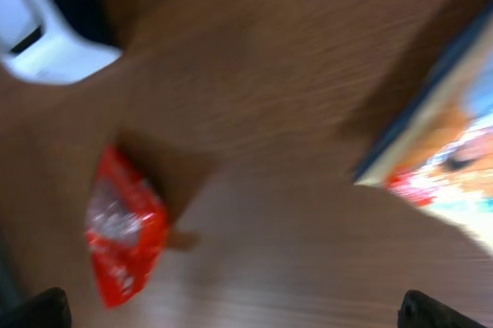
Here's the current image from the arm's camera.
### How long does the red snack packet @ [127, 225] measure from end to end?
157 millimetres or so.

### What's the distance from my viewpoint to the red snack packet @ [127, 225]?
Roughly 334 millimetres.

